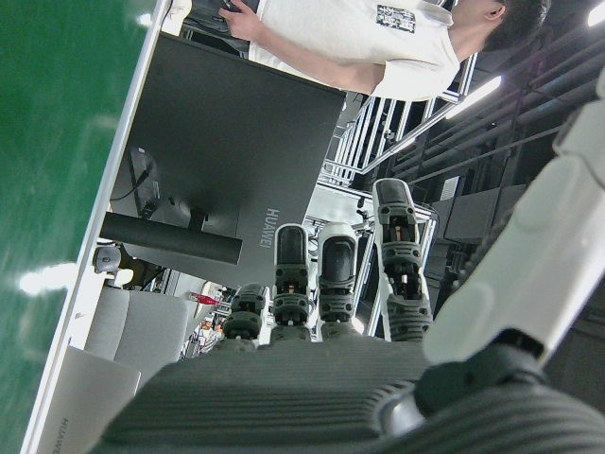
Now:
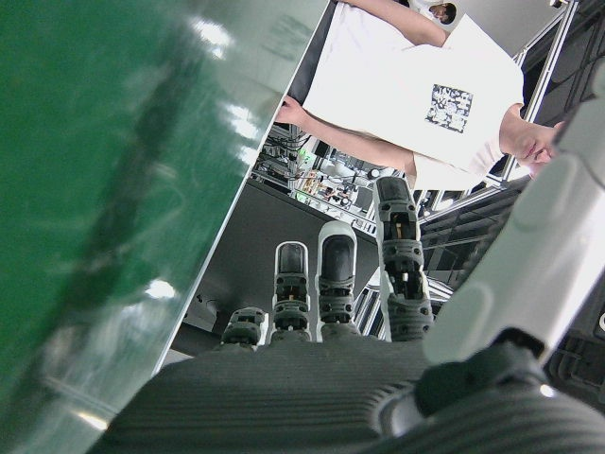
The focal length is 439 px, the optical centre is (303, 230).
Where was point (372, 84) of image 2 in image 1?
out of view
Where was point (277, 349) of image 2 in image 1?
on the gripper
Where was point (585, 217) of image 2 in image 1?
moved
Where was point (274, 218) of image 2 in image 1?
[229, 85]
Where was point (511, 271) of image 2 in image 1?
moved
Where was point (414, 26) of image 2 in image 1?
out of view
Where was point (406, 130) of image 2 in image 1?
[358, 40]
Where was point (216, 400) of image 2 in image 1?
on the gripper
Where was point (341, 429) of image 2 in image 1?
on the gripper
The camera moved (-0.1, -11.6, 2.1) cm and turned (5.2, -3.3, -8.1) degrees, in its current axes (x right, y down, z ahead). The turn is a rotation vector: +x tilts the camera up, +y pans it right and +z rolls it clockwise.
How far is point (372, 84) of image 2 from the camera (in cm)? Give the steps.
Same point in image 1: out of view, so can't triangulate
Depth: about 129.7 cm
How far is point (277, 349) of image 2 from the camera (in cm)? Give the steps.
Same point in image 1: it moves with the camera, so can't triangulate
Depth: about 9.3 cm
